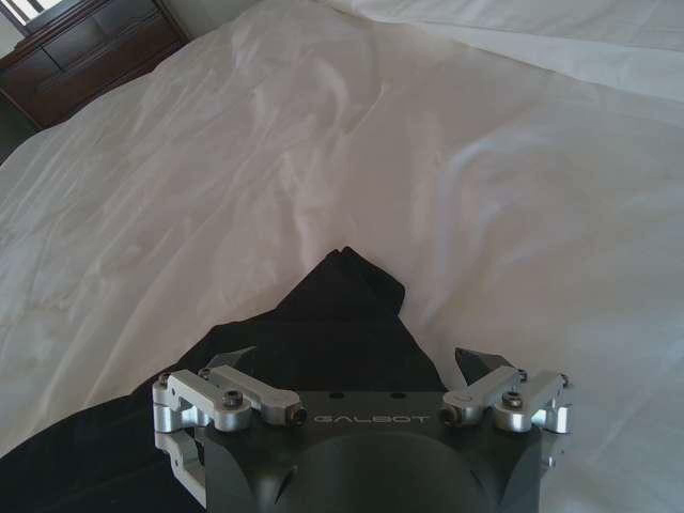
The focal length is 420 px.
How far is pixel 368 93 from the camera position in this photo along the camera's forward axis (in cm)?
53.2

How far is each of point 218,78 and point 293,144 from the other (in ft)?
1.563

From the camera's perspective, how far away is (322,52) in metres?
0.696

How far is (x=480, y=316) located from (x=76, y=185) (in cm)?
81.8

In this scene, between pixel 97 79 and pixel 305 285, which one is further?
pixel 97 79

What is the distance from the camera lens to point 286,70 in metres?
0.706

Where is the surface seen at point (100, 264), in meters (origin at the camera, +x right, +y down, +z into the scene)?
(-0.301, 0.006, 0.529)

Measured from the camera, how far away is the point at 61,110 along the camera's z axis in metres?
2.627

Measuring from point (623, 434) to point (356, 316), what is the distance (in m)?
0.157

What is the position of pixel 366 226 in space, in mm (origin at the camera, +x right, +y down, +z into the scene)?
(24, -29, 358)

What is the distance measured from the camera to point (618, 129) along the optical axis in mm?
305

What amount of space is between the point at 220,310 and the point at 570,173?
12.01 inches

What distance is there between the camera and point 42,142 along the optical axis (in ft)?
4.176

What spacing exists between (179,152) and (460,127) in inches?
18.17

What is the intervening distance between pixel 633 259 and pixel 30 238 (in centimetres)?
83.1

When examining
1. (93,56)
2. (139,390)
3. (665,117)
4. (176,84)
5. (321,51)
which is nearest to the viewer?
(665,117)

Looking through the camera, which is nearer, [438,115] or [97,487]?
[97,487]

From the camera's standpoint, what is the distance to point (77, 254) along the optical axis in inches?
22.68

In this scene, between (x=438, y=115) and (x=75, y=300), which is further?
(x=75, y=300)

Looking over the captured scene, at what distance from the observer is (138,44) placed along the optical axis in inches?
100.01

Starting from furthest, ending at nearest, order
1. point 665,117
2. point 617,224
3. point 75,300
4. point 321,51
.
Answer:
point 321,51 → point 75,300 → point 665,117 → point 617,224

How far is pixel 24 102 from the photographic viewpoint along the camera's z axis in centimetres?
254.9

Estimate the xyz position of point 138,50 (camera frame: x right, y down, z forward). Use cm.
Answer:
(-123.1, -129.4, 255.8)
